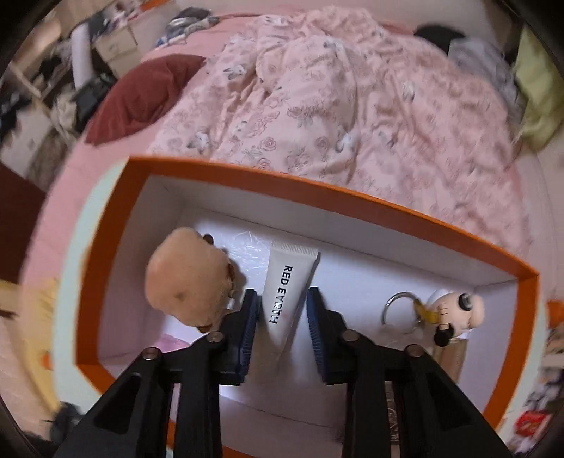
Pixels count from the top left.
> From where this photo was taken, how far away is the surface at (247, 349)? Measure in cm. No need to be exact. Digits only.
8
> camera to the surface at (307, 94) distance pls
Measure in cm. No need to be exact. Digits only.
29
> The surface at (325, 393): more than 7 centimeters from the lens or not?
Yes
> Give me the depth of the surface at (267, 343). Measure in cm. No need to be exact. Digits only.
11
